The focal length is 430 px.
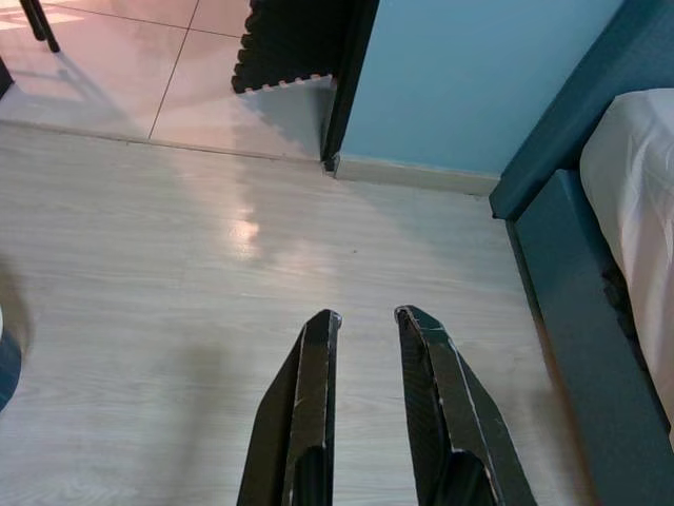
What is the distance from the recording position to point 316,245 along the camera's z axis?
38.11 inches

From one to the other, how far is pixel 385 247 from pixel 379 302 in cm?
14.3

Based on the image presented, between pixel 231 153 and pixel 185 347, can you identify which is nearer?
pixel 185 347

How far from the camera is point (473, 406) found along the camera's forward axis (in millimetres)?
75

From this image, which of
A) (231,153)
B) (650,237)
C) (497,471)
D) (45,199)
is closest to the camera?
(497,471)

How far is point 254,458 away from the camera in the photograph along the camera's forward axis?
0.069 metres

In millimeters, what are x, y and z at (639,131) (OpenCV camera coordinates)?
(506, -204, 726)

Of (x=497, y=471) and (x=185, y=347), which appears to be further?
(x=185, y=347)

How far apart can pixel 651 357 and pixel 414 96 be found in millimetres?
632

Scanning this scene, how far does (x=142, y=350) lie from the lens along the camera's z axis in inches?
31.12

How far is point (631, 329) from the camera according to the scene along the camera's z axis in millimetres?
699

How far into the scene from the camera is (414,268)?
3.234 feet

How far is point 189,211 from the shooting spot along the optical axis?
3.116 ft

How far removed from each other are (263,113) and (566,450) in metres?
1.043

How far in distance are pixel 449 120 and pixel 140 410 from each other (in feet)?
2.748

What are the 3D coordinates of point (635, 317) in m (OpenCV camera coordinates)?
(0.473, 0.105, 0.688)

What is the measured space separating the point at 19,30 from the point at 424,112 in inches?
42.42

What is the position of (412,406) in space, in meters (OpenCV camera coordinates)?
(0.015, 0.033, 0.091)

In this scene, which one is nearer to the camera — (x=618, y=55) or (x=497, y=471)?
(x=497, y=471)

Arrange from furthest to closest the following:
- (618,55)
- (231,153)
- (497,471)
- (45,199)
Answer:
(231,153) → (45,199) → (618,55) → (497,471)

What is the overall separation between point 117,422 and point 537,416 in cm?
78.8

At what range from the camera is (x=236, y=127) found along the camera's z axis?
1.099 meters

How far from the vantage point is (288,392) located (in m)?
0.079
